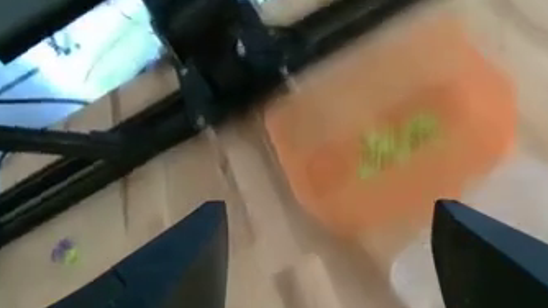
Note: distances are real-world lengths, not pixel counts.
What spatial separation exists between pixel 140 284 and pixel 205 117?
530mm

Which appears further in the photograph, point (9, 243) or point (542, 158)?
point (9, 243)

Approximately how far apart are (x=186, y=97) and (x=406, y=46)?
26.3cm

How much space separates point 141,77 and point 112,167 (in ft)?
0.563

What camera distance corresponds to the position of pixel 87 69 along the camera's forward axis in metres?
2.601

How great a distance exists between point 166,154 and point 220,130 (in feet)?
0.230

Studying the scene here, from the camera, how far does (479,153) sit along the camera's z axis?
412 mm

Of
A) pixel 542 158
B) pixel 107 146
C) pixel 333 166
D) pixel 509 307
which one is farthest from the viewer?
pixel 107 146

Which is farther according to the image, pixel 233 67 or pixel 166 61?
pixel 166 61

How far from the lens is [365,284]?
413 mm

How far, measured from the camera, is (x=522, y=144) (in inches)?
16.80

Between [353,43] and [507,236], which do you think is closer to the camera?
[507,236]

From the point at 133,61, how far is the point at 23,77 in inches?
33.49

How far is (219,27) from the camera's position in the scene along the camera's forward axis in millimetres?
532

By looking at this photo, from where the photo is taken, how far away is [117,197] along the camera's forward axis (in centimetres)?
60.4

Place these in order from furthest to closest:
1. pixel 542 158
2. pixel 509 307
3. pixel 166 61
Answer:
pixel 166 61 > pixel 542 158 > pixel 509 307

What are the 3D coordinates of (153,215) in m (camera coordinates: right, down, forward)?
(-0.125, 0.063, 0.559)

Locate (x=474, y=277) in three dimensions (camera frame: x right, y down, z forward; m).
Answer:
(0.033, 0.020, 0.086)

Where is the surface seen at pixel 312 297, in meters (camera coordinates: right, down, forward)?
(0.031, 0.113, 0.424)

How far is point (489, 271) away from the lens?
81 millimetres

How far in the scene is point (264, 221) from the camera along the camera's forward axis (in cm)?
49.1

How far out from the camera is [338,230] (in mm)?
432

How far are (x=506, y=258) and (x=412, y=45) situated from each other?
1.413 feet
